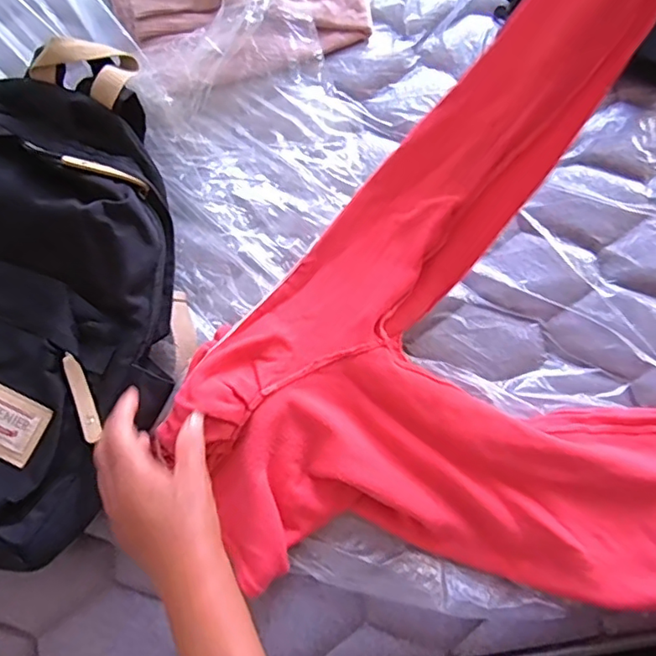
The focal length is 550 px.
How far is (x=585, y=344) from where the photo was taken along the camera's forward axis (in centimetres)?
56.7

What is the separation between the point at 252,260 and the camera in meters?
0.563

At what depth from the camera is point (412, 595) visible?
51.9 cm

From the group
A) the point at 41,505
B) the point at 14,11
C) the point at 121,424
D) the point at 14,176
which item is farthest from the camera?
the point at 14,11

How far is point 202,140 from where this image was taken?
1.910ft

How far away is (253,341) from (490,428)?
22.6 cm

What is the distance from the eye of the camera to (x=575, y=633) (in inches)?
21.61

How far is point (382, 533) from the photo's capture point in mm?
534

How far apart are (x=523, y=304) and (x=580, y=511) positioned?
0.198 meters

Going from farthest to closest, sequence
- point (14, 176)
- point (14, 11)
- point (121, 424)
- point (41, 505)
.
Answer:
point (14, 11) > point (14, 176) > point (41, 505) > point (121, 424)

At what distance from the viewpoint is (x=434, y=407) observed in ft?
1.682

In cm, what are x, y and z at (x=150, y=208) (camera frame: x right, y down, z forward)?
(-16.9, -11.4, 51.8)

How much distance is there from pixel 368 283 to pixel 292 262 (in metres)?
0.088

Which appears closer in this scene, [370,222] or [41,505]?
[41,505]

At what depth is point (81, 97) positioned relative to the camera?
1.669 ft

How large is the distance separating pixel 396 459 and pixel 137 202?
0.336 meters

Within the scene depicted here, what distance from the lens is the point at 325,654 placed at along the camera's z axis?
53.3 cm

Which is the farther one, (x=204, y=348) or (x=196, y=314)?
(x=196, y=314)

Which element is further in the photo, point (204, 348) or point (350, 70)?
point (350, 70)

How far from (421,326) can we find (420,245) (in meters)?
0.087

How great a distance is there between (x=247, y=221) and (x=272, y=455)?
9.12 inches

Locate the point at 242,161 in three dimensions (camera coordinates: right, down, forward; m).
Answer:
(-0.091, -0.178, 0.575)

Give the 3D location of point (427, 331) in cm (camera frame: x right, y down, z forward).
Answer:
(10.0, 0.3, 56.0)
